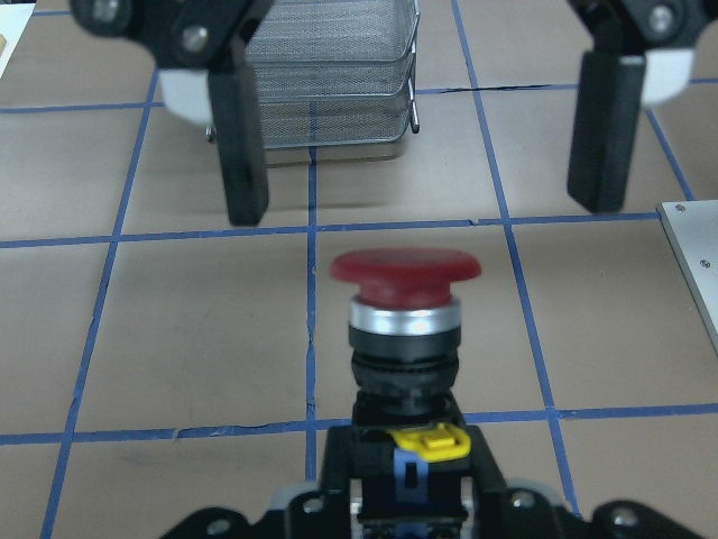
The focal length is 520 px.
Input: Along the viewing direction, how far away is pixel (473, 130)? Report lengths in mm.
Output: 721 mm.
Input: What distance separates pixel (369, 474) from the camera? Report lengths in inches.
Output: 5.0 in.
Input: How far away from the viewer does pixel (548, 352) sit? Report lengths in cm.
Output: 55.2 cm.
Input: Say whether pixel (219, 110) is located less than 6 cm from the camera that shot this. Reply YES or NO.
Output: NO.
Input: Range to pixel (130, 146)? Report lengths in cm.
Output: 71.3 cm.
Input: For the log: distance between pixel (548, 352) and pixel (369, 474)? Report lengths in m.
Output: 0.470 m.
